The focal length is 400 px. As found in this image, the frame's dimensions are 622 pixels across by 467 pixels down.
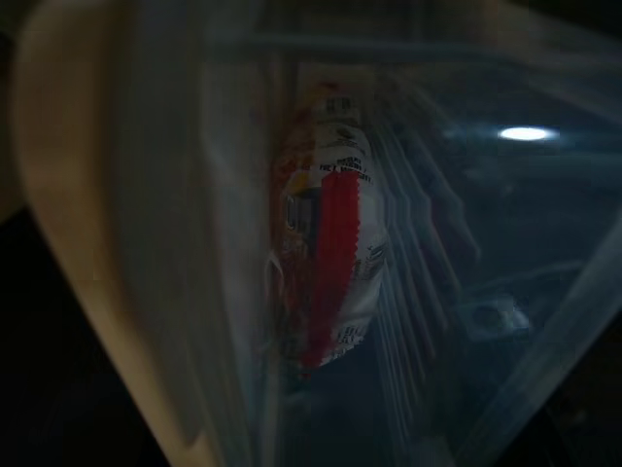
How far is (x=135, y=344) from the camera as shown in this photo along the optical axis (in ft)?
0.441

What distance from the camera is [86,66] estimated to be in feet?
0.489

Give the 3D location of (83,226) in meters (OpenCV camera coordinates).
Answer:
(-0.088, -0.002, 0.148)

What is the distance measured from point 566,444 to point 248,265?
0.365 feet

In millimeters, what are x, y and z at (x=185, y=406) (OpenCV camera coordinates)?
(-30, 40, 90)

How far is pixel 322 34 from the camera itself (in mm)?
181

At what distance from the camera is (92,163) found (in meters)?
0.149

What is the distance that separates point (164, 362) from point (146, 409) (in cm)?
4.7

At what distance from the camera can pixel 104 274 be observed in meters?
0.148

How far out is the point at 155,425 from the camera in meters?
0.073

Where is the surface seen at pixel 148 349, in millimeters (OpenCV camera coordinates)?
(-56, 40, 132)

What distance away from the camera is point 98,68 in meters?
0.150

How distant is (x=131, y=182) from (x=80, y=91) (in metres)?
0.039

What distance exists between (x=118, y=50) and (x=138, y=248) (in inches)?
3.07

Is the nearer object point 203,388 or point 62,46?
point 203,388

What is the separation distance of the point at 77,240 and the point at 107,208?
0.017m

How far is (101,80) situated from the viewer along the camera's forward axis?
150 millimetres

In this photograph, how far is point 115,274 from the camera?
0.485 ft
